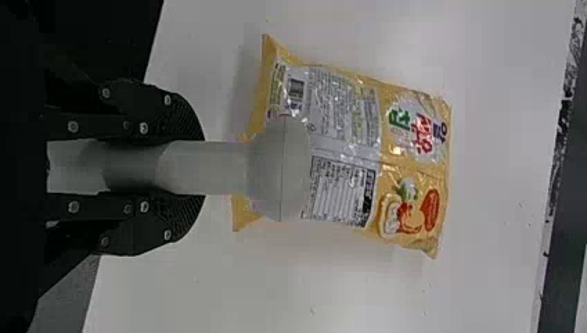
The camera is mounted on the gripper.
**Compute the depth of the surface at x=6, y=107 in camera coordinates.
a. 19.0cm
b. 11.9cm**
b

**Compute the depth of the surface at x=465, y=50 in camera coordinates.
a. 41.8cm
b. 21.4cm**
a

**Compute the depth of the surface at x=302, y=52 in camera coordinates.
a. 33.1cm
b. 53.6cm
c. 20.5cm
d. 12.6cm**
a

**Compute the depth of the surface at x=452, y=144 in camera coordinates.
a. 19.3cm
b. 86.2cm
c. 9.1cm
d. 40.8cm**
d

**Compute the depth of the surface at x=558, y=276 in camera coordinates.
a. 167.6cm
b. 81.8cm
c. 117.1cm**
a

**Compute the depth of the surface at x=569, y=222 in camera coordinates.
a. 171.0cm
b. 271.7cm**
a

